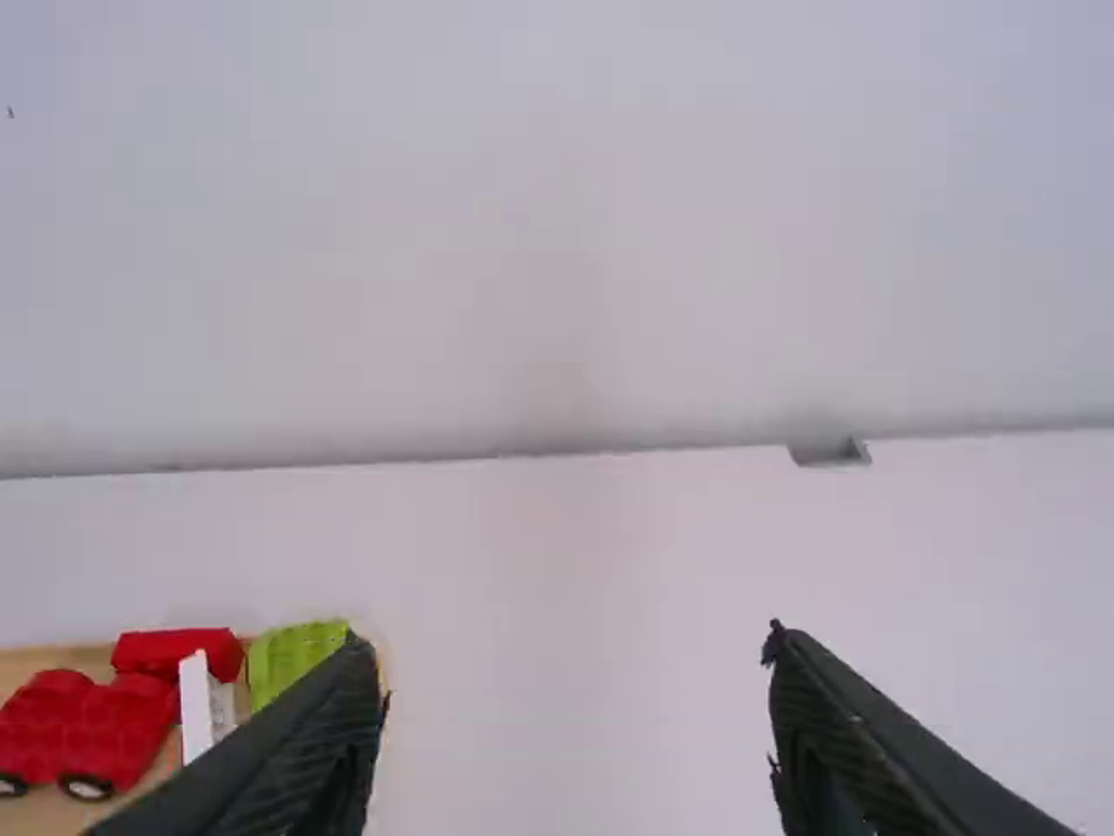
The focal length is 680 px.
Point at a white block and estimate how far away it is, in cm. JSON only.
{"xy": [202, 706], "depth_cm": 36.0}
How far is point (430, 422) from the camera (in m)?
0.584
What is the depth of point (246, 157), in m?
0.441
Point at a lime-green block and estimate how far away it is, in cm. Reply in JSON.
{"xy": [293, 655], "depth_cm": 39.9}
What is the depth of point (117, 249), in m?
0.473
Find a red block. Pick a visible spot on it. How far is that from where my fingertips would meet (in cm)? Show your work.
Where the fingertips would meet: pixel (575, 671), depth ≈ 9.5 cm
Red block: pixel (171, 650), depth ≈ 39.6 cm
Ahead = object depth - fingertip depth = 39.6 - 9.5 = 30.1 cm
Right of the fingertips ≈ -23.6 cm
Down from the fingertips ≈ 9.8 cm
Distance = √(ahead² + right² + down²) = √(30.1² + (-23.6)² + 9.8²) = 39.5 cm
